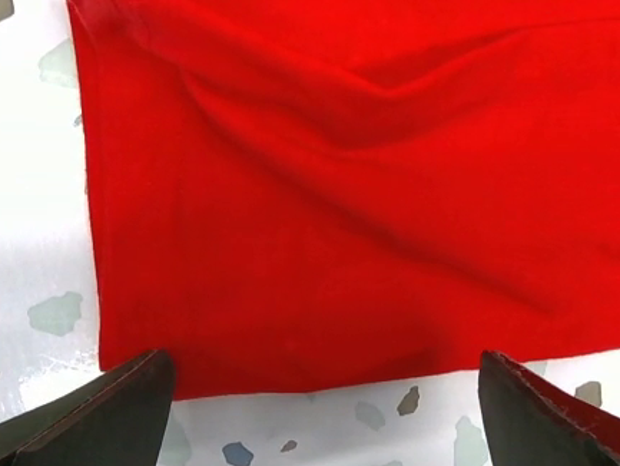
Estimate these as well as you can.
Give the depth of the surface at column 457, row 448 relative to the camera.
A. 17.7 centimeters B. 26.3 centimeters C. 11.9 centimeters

A

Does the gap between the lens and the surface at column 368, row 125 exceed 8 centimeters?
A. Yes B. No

A

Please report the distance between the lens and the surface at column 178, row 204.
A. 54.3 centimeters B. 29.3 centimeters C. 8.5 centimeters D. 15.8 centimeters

D

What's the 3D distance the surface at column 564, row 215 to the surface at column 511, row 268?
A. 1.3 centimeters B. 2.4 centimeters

B

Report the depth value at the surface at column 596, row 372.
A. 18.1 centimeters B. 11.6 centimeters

A

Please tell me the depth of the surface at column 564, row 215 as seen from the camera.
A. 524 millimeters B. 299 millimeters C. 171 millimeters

C

